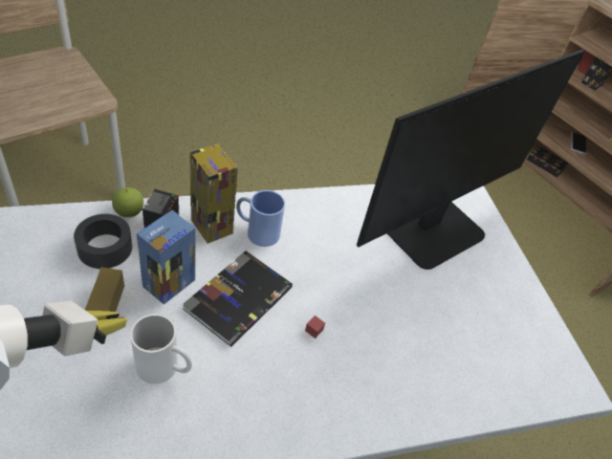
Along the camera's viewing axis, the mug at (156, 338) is 42.3 inches out.
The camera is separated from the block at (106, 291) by 43.6 inches.
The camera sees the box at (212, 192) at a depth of 46.2 inches.
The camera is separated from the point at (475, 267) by 53.2 inches.
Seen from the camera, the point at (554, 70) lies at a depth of 46.8 inches.
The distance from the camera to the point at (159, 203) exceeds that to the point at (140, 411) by 8.6 inches.
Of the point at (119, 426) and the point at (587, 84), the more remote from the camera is the point at (587, 84).
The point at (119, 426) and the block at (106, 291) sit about 10.0 inches from each other.
